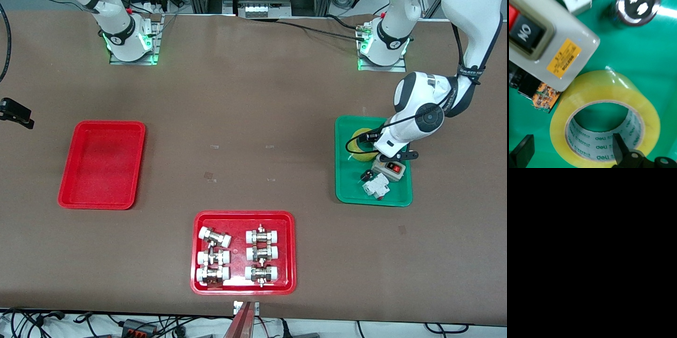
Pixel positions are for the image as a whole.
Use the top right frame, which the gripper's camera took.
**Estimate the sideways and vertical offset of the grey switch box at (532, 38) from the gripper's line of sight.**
2.6 cm left and 10.2 cm up.

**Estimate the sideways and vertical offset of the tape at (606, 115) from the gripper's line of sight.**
4.2 cm right and 2.0 cm up.

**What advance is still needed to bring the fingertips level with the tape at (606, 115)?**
2.0 cm.

